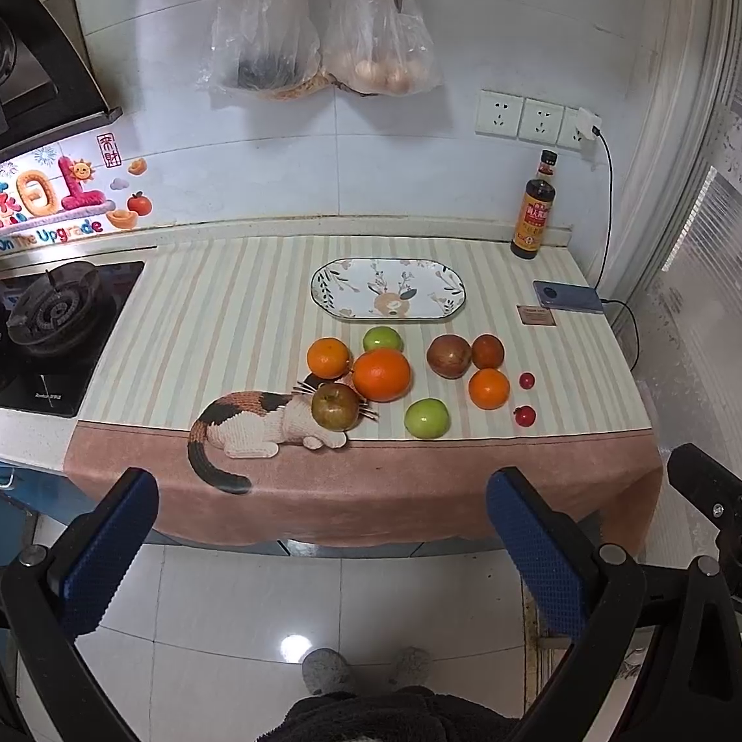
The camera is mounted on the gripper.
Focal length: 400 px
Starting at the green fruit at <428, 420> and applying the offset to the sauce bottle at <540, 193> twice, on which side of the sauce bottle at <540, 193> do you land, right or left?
Right
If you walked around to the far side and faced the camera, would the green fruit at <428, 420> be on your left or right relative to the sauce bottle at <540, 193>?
Right
